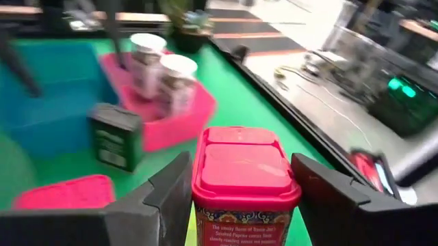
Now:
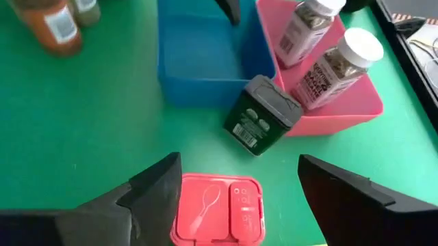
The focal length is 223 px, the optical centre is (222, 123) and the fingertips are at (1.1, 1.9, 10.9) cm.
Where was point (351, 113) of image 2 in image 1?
[193, 112]
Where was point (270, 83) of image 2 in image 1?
[113, 107]
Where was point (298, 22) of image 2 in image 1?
[137, 64]
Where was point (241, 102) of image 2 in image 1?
[92, 128]
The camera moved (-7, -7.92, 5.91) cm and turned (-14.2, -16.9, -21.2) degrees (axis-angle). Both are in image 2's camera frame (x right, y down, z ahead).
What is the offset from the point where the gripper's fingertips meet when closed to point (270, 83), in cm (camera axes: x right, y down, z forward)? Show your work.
In image 1: (113, 107)
Lens distortion: small
Corrected for the turn = (113, 107) rotated by (14.2, 16.9, 21.2) degrees = (203, 28)
Parallax in x = 203 - 270 = -67 px
Pixels from centre = 203 - 222 = -19 px
Depth = (focal length * move right - pixels from centre * move ahead) / parallax = (223 * (-7) - (-19) * 5.91) / (-67) = (-1561 - (-112.29)) / (-67) = -1448.71 / (-67) = 21.6 cm
Right of the camera = (x - centre x) * depth / focal length = (270 - 222) * 21.6 / 223 = 4.6 cm
Down from the camera = (y - centre y) * depth / focal length = (83 - 123) * 21.6 / 223 = -3.9 cm
Offset = (right, down, depth) - fingertips = (4.6, -3.9, 21.6) - (1.1, 1.9, 10.9) = (3.5, -5.8, 10.7) cm
Would closing now pinch that exact spot? no
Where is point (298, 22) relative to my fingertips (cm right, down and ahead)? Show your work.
In image 1: (137, 64)
Lens distortion: small
Corrected for the turn = (137, 64) rotated by (14.2, 16.9, 21.2) degrees = (239, -12)
Parallax in x = 239 - 298 = -59 px
Pixels from centre = 239 - 222 = 17 px
Depth = (focal length * move right - pixels from centre * move ahead) / parallax = (223 * (-7) - 17 * 5.91) / (-59) = (-1561 - 100.47) / (-59) = -1661.47 / (-59) = 28.2 cm
Right of the camera ~ 9.6 cm
Down from the camera ~ -12.9 cm
Offset = (right, down, depth) - fingertips = (9.6, -12.9, 28.2) - (1.1, 1.9, 10.9) = (8.5, -14.8, 17.3) cm
Would closing now pinch that exact spot? no
